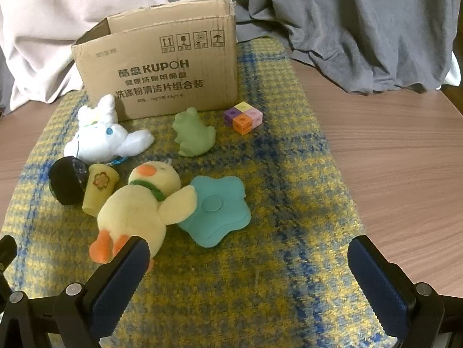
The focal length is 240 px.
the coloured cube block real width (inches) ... 1.8
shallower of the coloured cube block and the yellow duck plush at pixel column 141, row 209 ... yellow duck plush
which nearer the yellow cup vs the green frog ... yellow cup
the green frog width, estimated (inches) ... 2.0
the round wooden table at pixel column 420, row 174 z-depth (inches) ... 11.5
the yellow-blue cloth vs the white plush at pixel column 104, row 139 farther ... white plush
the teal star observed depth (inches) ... 9.1
